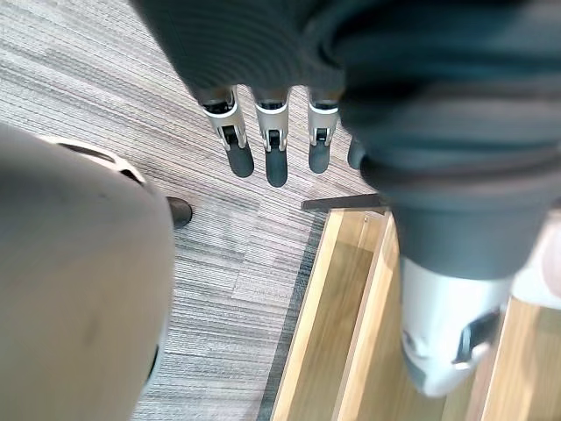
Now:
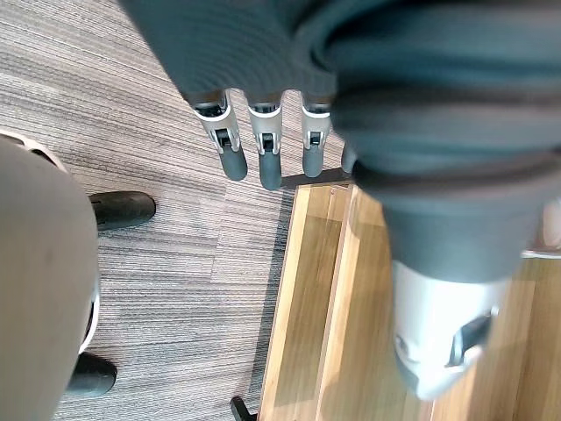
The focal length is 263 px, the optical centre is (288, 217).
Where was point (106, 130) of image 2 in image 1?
[159, 139]
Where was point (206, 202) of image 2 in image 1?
[239, 216]
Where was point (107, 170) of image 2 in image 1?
[154, 176]
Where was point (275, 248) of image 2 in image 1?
[300, 271]
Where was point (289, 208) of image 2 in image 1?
[319, 231]
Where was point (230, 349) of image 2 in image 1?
[242, 372]
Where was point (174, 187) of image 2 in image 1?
[212, 198]
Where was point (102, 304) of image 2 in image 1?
hidden
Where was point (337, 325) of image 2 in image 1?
[361, 363]
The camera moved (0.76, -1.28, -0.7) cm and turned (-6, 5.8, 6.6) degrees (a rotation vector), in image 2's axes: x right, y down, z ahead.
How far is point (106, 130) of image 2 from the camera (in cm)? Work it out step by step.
In image 1: (159, 139)
Lens distortion: small
Without the rotation = (159, 139) rotated by (6, -5.8, -6.6) degrees = (108, 121)
Shift in y = 121 - 130 = -9 px, too small to triangulate
Depth ~ 46.3 cm
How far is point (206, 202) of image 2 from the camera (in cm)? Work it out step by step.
In image 1: (239, 216)
Lens distortion: small
Without the rotation = (239, 216) rotated by (6, -5.8, -6.6) degrees = (209, 195)
Shift in y = 195 - 202 = -7 px, too small to triangulate
Depth ~ 55.1 cm
